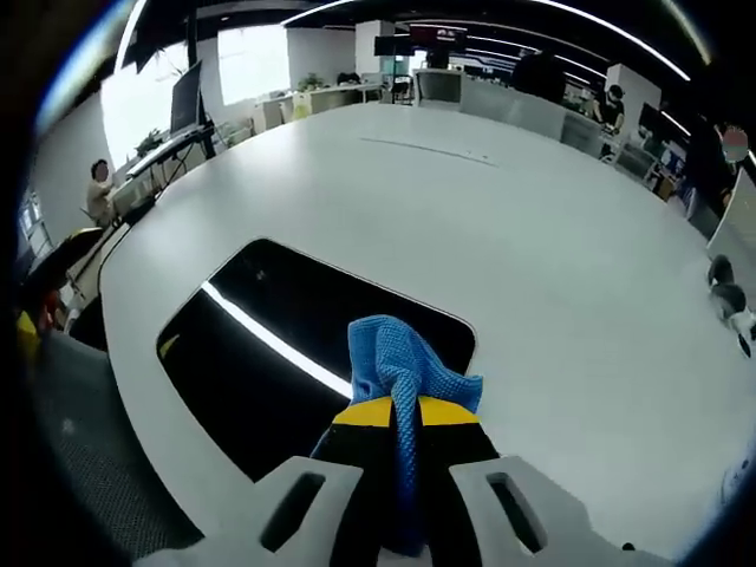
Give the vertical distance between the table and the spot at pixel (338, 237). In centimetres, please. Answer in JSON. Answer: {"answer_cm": 0.0}
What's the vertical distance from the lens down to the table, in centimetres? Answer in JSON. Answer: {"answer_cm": 14.3}
